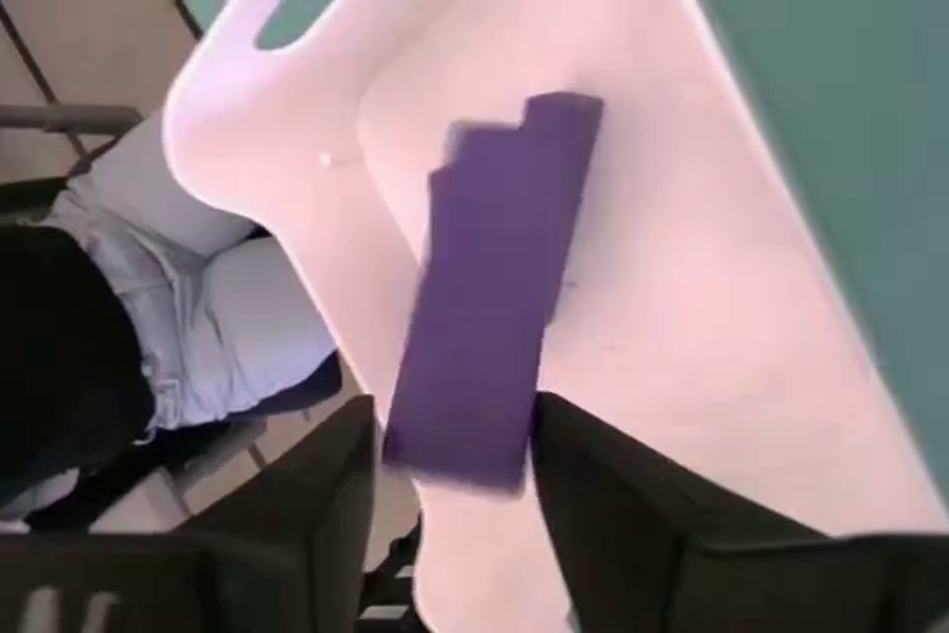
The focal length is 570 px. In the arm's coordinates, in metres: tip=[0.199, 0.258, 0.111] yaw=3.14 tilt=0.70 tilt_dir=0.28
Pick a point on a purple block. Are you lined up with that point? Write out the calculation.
Purple block: at (507, 190)
Spot straight below the gripper: (448, 415)
Error right in the picture ~ -0.007 m, after correcting for the viewing angle (in raw pixels, the point is right of the landing spot)
Error up in the picture ~ 0.036 m
Picture right, in the arm's axes = (cos(yaw), sin(yaw)) = (cos(3.14), sin(3.14)) = (-1.000, 0.002)
Picture up, in the arm's axes = (-sin(yaw), cos(yaw)) = (-0.002, -1.000)
Move = error right * picture right + error up * picture up = -0.007 * (-1.000, 0.002) + 0.036 * (-0.002, -1.000) = (0.007, -0.036) m
New position = tip + move = (0.199, 0.258) + (0.007, -0.036) = (0.206, 0.222) m
Length of the move = sqrt(0.007**2 + (-0.036)**2) = 0.037 m
Lined up (within 0.02 m)? 0.037 >= 0.02, so no
